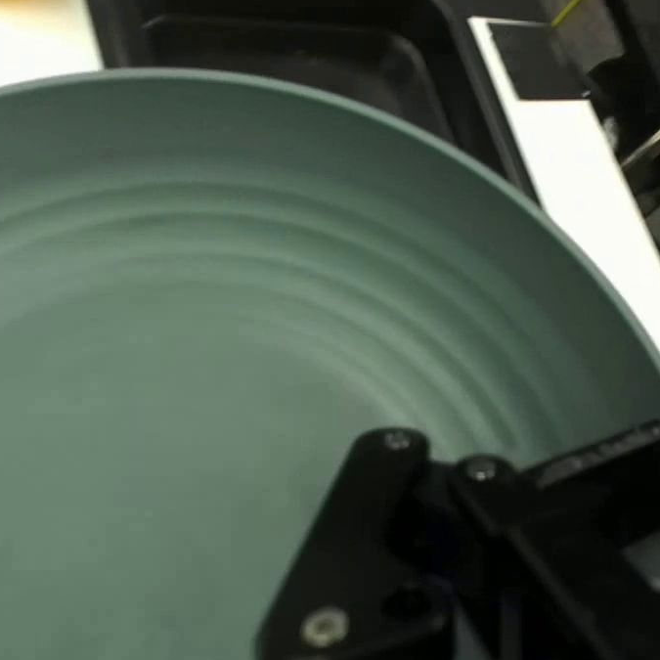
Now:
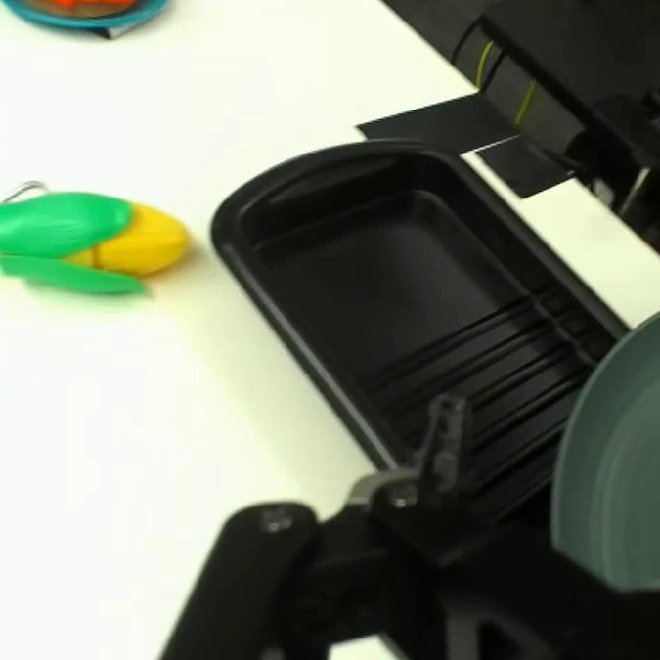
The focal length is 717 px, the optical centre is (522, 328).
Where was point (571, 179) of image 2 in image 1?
[584, 100]
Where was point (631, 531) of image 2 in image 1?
hidden
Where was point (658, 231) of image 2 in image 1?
[652, 201]
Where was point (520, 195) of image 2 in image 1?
[517, 93]
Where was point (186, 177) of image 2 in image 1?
out of view
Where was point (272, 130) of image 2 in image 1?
out of view
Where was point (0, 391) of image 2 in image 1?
out of view
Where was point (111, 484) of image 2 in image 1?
out of view
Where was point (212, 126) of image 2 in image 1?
out of view
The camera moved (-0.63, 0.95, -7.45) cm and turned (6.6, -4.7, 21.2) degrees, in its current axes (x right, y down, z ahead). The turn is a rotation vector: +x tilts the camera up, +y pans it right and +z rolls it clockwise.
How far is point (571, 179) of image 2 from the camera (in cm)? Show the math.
Same point in image 1: (584, 100)
Lens distortion: small
Without the rotation = (584, 100) rotated by (-6.6, 4.7, -21.2) degrees = (570, 168)
Shift in y = 168 - 179 = -11 px
Pixels from centre = 168 - 328 = -160 px
Depth = (focal length * move down - pixels from centre * move ahead) / shift = (717 * 0.95 - (-160) * (-7.45)) / (-11) = (681.15 - 1192) / (-11) = -510.85 / (-11) = 46.4 cm
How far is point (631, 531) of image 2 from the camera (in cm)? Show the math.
Same point in image 1: hidden, so can't triangulate
Estimated depth ~ 29.1 cm
